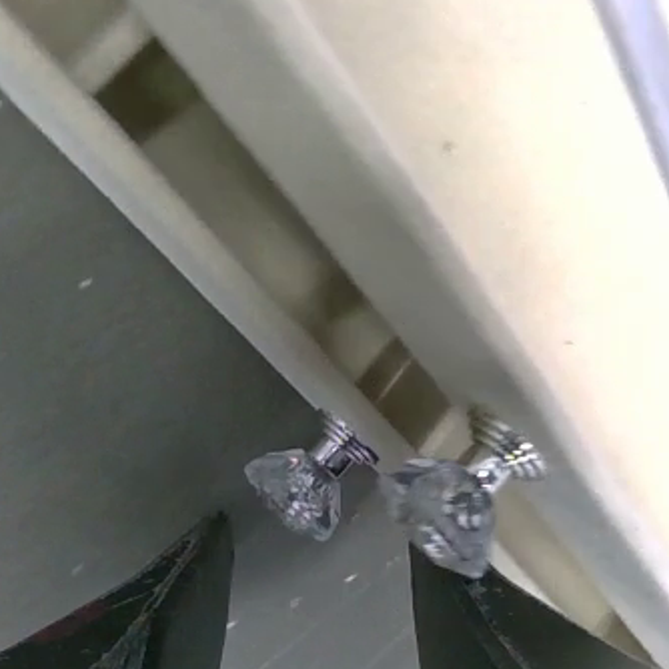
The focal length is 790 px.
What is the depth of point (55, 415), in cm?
13.0
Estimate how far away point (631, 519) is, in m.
0.116
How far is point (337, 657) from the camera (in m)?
0.175
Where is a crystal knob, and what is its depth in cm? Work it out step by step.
Position in the image: (295, 481)
Edges: (275, 513), (353, 435)
Span in the image = √((353 - 275)² + (513 - 435)²) = 110 px
Real span ≈ 1.9 cm
Depth = focal length · real span / span in the image = 790 · 1.9 / 110 = 13.6 cm
